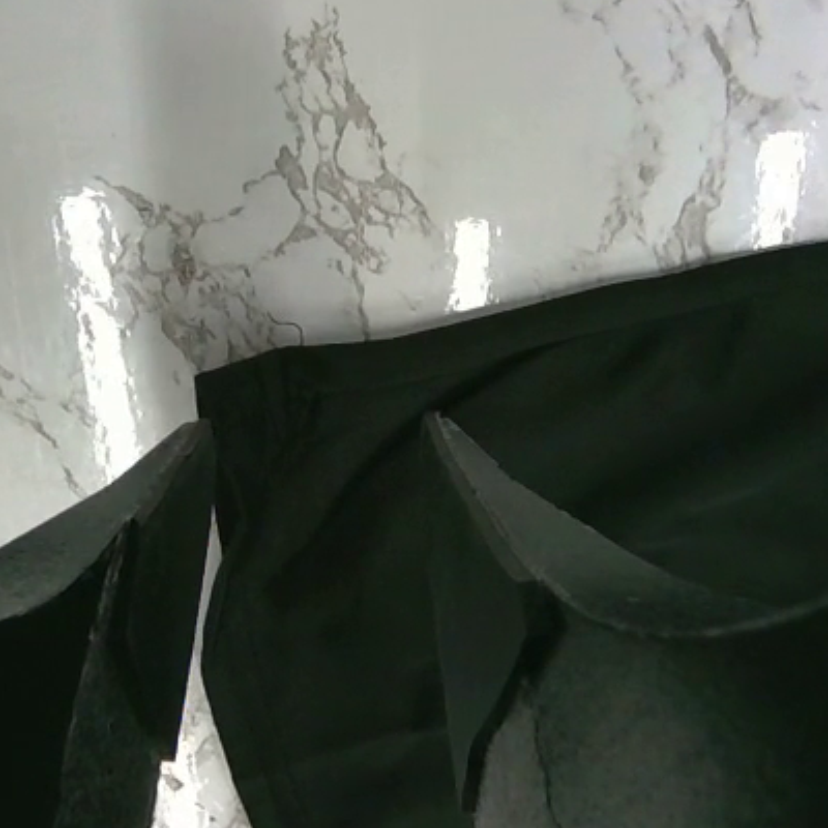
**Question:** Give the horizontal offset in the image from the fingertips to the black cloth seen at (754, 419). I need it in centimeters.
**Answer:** 10.5 centimeters right

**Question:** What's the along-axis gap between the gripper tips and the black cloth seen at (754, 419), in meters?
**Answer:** approx. 0.027 meters

